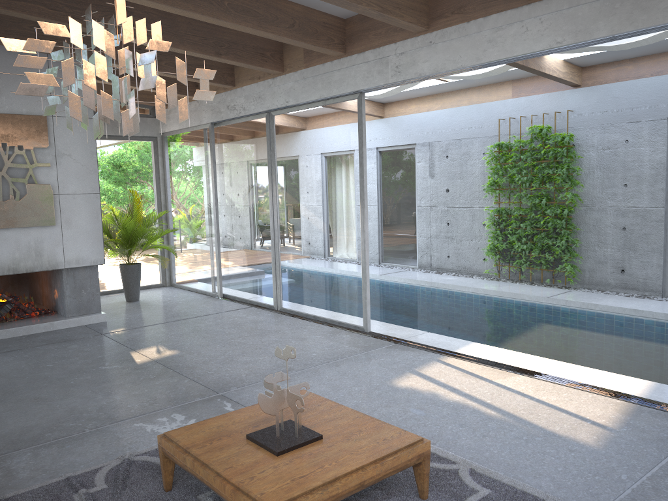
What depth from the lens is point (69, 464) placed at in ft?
12.0

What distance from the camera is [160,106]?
238cm

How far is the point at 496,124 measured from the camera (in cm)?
990

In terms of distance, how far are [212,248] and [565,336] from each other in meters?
5.39

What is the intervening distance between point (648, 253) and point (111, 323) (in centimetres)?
747

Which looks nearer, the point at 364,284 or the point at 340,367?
the point at 340,367

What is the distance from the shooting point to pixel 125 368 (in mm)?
5637

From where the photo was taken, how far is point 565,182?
9052mm

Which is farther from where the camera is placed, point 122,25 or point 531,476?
point 531,476

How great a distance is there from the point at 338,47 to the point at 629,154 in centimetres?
472

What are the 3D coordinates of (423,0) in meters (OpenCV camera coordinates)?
(0.83, -2.31, 5.37)

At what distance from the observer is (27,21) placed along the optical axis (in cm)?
640

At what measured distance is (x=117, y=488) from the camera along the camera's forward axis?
10.9ft

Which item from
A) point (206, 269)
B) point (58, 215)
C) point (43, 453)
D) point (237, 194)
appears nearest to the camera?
point (43, 453)

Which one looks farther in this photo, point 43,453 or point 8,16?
point 8,16

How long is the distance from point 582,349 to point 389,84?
3.41 meters

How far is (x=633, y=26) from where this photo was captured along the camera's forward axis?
4.09 m

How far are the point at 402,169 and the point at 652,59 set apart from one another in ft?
16.1

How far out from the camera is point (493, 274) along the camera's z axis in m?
10.2

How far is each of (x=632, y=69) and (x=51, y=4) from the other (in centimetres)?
745

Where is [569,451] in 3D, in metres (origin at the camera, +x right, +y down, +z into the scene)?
(1.48, 1.26, 3.64)

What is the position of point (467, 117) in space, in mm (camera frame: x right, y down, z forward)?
(2381, -2370, 10326)

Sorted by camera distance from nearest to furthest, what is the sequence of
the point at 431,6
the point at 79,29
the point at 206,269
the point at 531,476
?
1. the point at 79,29
2. the point at 531,476
3. the point at 431,6
4. the point at 206,269
